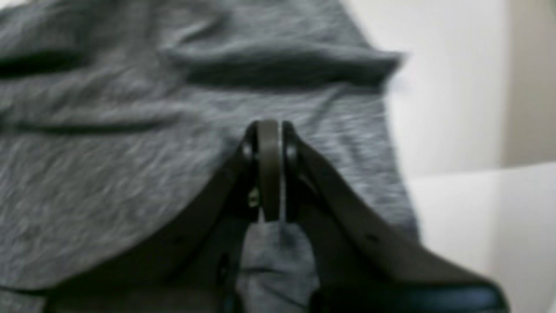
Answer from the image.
**Question:** how much deeper in the frame is the spot at pixel x=513, y=102 than the spot at pixel x=167, y=165
Tell me briefly.
**Answer:** It's 1.8 in deeper.

**Question:** Figure out whether the spot at pixel x=472, y=108 or the spot at pixel x=225, y=102 is nearer the camera. Tell me briefly.
**Answer:** The spot at pixel x=225, y=102 is closer.

**Question:** Please report the distance between the lens and the spot at pixel x=367, y=68. Tell me briefly.
**Answer:** It's 6.0 in away.

**Question:** Report the depth value at the spot at pixel x=505, y=248. Tell me briefly.
**Answer:** I'd say 6.2 in.

**Question:** How far is the spot at pixel x=468, y=158 from where the picture was taken? Tell me briefly.
**Answer:** 6.5 in from the camera.

**Question:** The spot at pixel x=367, y=68 from the spot at pixel x=472, y=108, distance? Tell me briefly.
**Answer:** 3.5 in or so.

**Question:** Work out how far the spot at pixel x=225, y=102 is from the spot at pixel x=513, y=102. Tell me briefly.
**Answer:** The distance is about 8.5 in.

